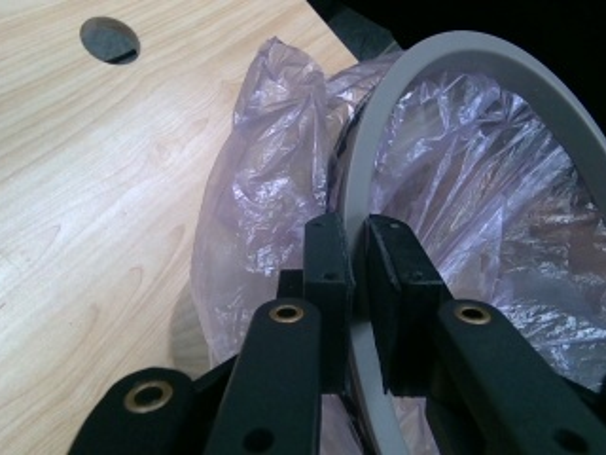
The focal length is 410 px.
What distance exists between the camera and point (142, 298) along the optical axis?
0.327 meters

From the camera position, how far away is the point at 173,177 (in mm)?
368

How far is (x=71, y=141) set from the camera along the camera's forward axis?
335 millimetres

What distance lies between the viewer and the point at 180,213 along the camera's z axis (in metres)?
0.362

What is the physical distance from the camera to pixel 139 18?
396 mm

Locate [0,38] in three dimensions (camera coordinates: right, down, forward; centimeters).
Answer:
(-23.9, -14.9, 33.2)

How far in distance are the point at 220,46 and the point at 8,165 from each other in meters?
0.232

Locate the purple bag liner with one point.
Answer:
(267, 179)

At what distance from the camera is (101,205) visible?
332mm

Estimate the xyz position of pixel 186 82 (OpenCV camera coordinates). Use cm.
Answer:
(-11.2, -14.0, 40.2)

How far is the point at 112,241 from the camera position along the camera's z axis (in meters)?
0.328

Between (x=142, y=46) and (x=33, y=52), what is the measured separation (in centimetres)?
9.0

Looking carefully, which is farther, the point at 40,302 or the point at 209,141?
the point at 209,141

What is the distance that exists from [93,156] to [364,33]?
126.5 cm

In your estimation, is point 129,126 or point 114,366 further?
point 129,126

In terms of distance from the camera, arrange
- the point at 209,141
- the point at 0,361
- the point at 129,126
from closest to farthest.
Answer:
the point at 0,361 < the point at 129,126 < the point at 209,141

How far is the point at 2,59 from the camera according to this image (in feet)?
1.077

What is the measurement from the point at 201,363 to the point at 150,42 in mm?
298
